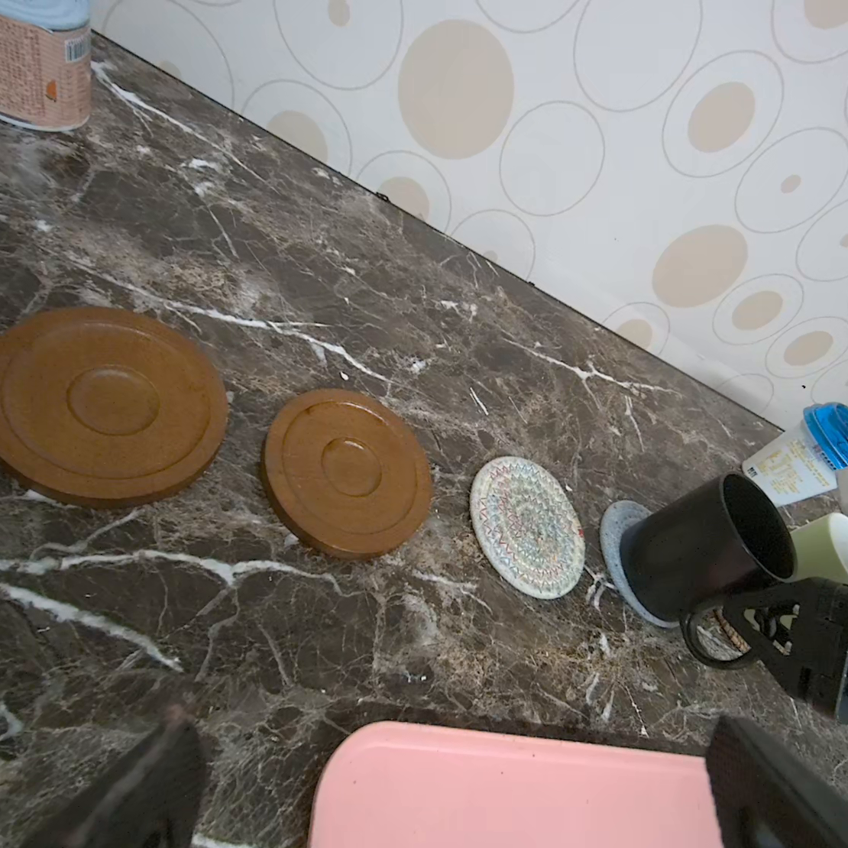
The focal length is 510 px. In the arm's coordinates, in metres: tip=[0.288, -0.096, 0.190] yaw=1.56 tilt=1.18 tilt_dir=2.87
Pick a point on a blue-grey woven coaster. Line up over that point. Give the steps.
Blue-grey woven coaster: at (616, 532)
Spot straight below the gripper: (235, 815)
Offset right in the picture ≈ 0.262 m
Offset up in the picture ≈ 0.194 m
Picture right, in the arm's axes = (cos(yaw), sin(yaw)) = (cos(1.56), sin(1.56)) = (0.011, 1.000)
Picture up, in the arm's axes = (-sin(yaw), cos(yaw)) = (-1.000, 0.011)
Move = offset right × picture right + offset up × picture up = 0.262 × (0.011, 1.000) + 0.194 × (-1.000, 0.011) = (-0.191, 0.264) m
Goal = tip + move = (0.288, -0.096) + (-0.191, 0.264) = (0.097, 0.168) m
Distance to move = √((-0.191)² + 0.264²) = 0.326 m
Already lined up (within 0.02 m)? 0.326 ≥ 0.02, so no
